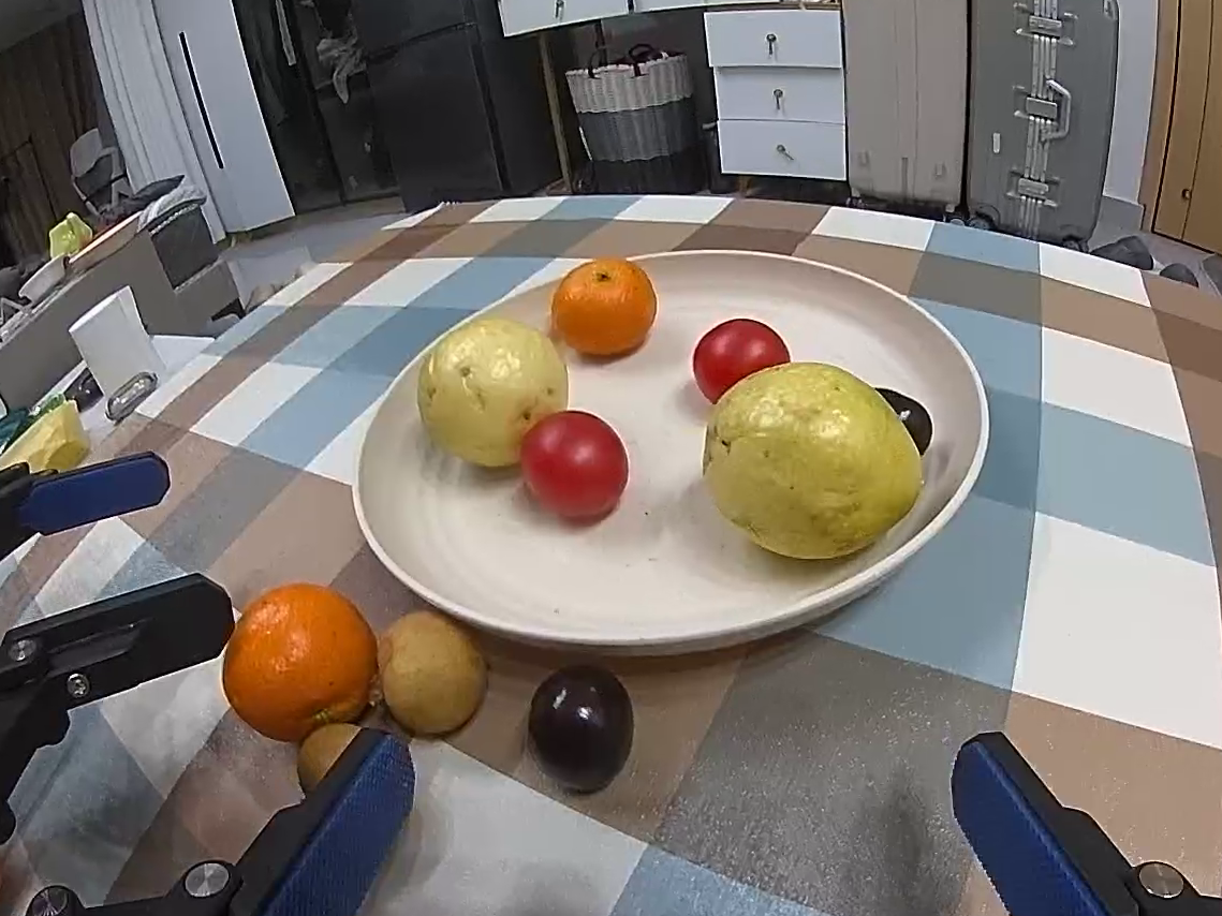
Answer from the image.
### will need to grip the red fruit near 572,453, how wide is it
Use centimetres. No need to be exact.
3 centimetres.

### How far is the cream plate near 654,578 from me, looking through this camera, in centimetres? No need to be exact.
17 centimetres.

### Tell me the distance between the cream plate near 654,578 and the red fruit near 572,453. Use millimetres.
40 millimetres.

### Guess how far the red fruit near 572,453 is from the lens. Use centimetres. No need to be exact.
17 centimetres.

